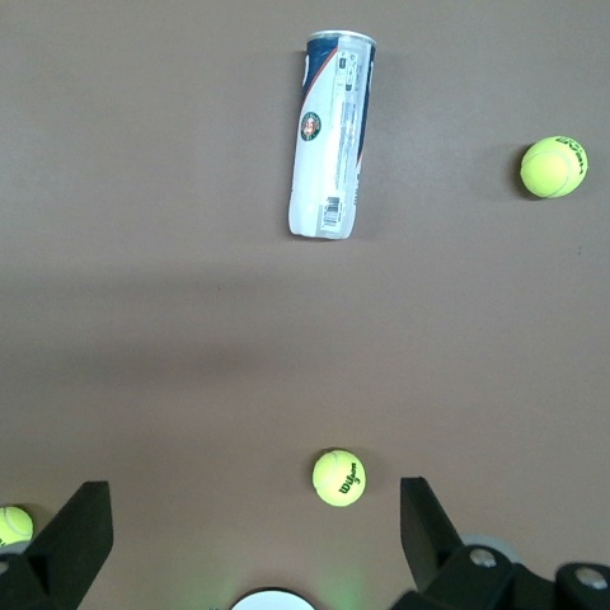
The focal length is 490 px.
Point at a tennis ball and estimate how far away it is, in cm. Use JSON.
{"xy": [555, 164], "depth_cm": 51.8}
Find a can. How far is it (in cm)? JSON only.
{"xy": [341, 56], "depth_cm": 49.4}
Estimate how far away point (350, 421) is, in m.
0.65
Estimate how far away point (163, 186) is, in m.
0.59
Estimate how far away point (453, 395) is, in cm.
63.5
